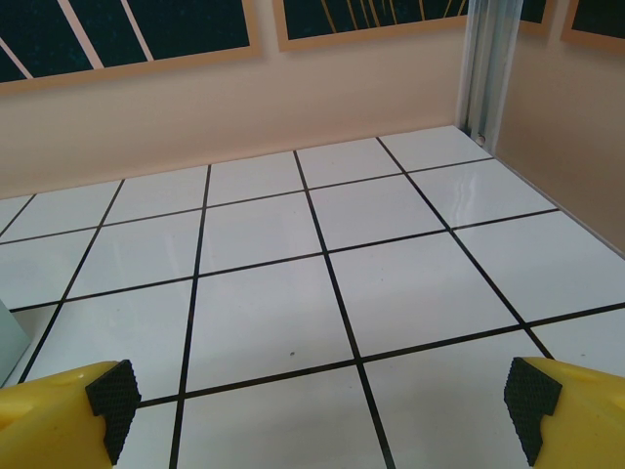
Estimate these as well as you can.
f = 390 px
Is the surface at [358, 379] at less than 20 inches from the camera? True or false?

True

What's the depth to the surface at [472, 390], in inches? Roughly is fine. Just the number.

8

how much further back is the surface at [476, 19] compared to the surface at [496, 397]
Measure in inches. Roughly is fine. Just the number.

10

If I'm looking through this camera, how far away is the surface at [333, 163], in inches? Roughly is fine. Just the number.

16

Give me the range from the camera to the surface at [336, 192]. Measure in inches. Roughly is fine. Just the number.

14

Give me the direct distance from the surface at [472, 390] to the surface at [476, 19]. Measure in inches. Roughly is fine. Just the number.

16

